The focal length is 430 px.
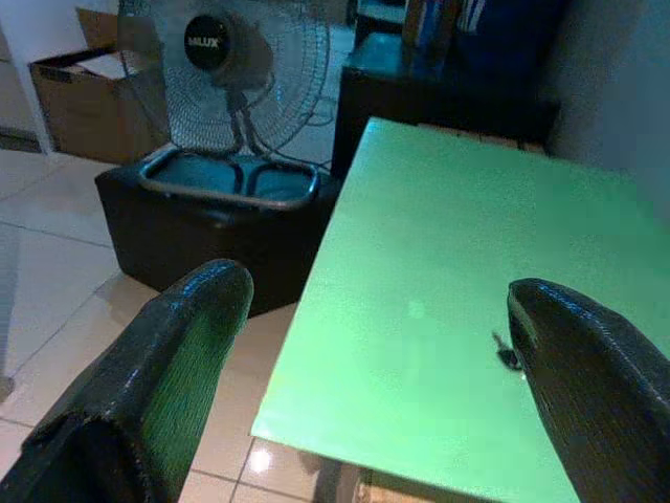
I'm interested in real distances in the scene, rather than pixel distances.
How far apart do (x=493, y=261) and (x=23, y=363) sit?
0.94 metres

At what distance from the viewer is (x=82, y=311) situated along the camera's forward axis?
97.8 cm

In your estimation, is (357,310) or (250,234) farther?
(250,234)

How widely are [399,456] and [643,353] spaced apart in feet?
0.85

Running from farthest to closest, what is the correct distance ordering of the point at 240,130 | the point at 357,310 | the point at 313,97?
the point at 240,130 > the point at 313,97 > the point at 357,310

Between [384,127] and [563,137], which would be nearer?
[384,127]

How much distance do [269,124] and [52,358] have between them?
26.58 inches

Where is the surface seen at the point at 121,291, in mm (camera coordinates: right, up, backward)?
(-543, -88, -1040)

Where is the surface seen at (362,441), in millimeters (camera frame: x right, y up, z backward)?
(16, -131, -297)

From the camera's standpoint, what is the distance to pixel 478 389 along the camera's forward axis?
0.34m

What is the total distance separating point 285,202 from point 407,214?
1.415 feet

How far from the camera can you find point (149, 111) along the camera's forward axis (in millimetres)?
876

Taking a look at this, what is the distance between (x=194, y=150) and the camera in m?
0.94

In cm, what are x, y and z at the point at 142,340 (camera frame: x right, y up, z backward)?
(-3.1, -1.3, -6.7)

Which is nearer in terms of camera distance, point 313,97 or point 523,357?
point 523,357

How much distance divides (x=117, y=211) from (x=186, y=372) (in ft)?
3.27

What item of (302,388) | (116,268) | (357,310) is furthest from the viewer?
(116,268)

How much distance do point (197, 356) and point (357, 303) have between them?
0.32m

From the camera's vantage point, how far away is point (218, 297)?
3.34 inches

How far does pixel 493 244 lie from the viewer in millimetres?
500

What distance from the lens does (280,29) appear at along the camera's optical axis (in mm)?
788

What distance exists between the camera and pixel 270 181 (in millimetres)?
964

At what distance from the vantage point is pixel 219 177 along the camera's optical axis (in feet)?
3.10
